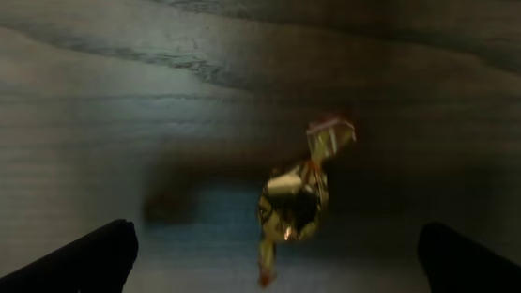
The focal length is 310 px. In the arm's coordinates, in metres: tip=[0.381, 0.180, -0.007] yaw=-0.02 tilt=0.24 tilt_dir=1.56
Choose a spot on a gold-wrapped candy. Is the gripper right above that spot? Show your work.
Gold-wrapped candy: pixel (294, 201)
Where the gripper would land: (283, 221)
Error right in the image: about 0.003 m
Error up in the image: about 0.009 m
Image right, in the arm's axes = (cos(yaw), sin(yaw)) = (cos(-0.02), sin(-0.02)) = (1.000, -0.020)
Image up, in the arm's axes = (-sin(yaw), cos(yaw)) = (0.020, 1.000)
Move = error right * image right + error up * image up = 0.003 * (1.000, -0.020) + 0.009 * (0.020, 1.000) = (0.003, 0.009) m
New position = tip + move = (0.381, 0.180) + (0.003, 0.009) = (0.384, 0.189) m
Distance to move = sqrt(0.003^2 + 0.009^2) = 0.009 m
Lined up (within 0.02 m)? 0.009 < 0.02, so yes
